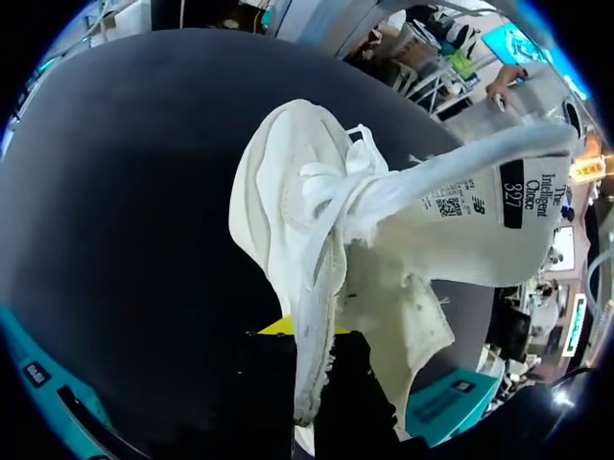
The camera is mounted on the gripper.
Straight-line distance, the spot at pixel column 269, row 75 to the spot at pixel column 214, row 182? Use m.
approximately 0.198 metres

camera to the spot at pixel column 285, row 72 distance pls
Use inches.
approximately 9.8 inches

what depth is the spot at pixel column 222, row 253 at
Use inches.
approximately 7.6 inches

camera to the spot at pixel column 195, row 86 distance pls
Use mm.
approximately 195 millimetres

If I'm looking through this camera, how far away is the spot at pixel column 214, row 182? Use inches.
approximately 7.8 inches

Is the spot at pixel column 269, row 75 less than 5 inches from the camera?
no

